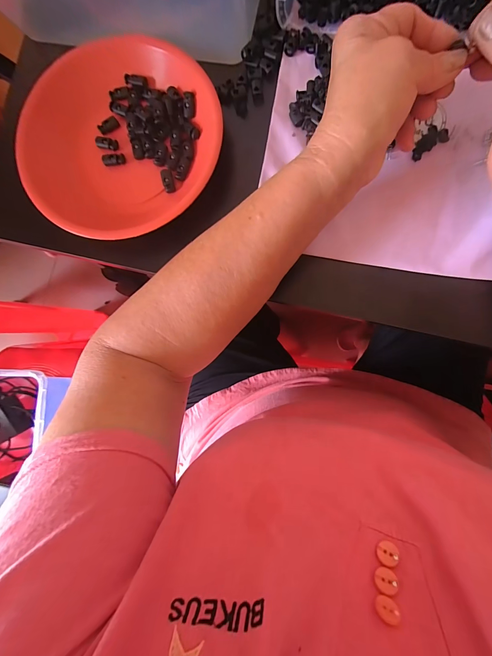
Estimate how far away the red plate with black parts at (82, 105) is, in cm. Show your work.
Opposite edges: (15, 137), (222, 137)
Real size ≈ 20.5 cm
Size in pixels = 222 - 15 = 207 px
Focal length ≈ 290 px
Distance from the camera = focal length · real size / size in pixels = 290 · 20.5 / 207 = 28.7 cm
